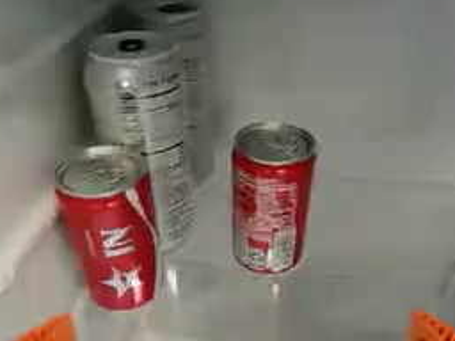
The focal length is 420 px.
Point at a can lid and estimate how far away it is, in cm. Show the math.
Location: (105, 169)
Endpoints: (55, 176), (143, 167)
Span in the image = sqrt((143 - 55)^2 + (176 - 167)^2) = 88 px
Actual span: about 5.3 cm
Depth = focal length * actual span / span in the image = 420 * 5.3 / 88 = 25.3 cm
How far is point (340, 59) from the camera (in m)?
0.379
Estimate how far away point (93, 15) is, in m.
0.299
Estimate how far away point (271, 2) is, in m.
0.358
